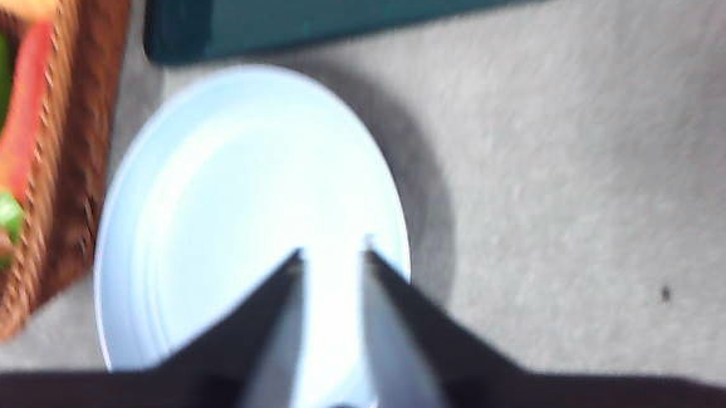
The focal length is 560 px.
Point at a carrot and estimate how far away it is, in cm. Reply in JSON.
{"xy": [20, 106], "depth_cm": 35.9}
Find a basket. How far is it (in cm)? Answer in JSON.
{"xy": [91, 92], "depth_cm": 33.6}
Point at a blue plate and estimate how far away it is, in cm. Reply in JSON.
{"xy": [248, 168], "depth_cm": 31.4}
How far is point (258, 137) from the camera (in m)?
0.314
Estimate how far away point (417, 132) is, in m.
0.269
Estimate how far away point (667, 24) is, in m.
0.216
